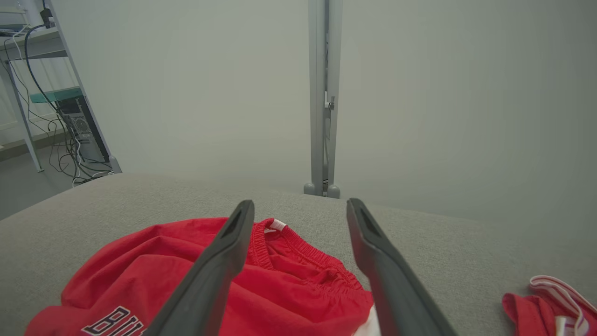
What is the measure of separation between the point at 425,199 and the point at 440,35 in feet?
1.258

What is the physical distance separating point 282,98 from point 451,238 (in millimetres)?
508

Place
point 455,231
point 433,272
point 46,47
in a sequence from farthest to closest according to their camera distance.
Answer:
point 46,47
point 455,231
point 433,272

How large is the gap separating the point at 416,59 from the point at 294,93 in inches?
11.55

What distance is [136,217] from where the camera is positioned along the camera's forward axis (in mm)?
362

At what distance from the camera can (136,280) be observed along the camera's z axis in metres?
0.167

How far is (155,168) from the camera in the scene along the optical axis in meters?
0.952

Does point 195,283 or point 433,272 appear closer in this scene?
point 195,283

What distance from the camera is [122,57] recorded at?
0.747 meters

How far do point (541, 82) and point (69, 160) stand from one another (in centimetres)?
250.4

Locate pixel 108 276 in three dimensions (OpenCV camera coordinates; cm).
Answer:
(-15.8, 7.5, 18.8)

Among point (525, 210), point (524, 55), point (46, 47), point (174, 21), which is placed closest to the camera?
point (524, 55)

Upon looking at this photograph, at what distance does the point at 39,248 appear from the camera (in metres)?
0.305

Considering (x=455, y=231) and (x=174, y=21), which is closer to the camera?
(x=455, y=231)

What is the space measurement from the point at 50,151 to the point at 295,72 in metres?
2.392

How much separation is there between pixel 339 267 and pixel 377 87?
0.459 m

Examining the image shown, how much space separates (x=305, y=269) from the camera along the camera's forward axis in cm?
23.9

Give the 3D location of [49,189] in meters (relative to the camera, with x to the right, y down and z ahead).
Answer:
(-1.447, 0.017, 1.281)

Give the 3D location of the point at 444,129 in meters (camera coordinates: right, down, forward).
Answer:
(0.338, -0.132, 0.526)

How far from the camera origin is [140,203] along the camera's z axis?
1.333 ft

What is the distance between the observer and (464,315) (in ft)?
0.686

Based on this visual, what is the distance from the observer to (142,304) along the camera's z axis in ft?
0.526

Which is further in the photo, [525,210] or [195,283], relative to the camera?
[525,210]
